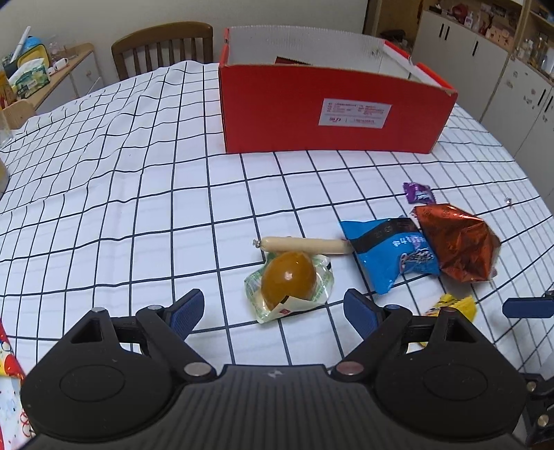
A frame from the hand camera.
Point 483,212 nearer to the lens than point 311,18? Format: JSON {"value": true}
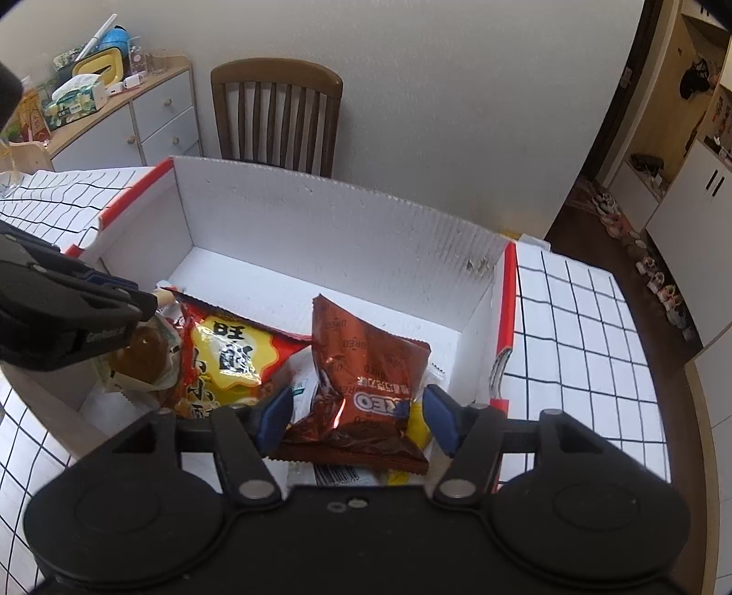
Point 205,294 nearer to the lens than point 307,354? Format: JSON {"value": false}
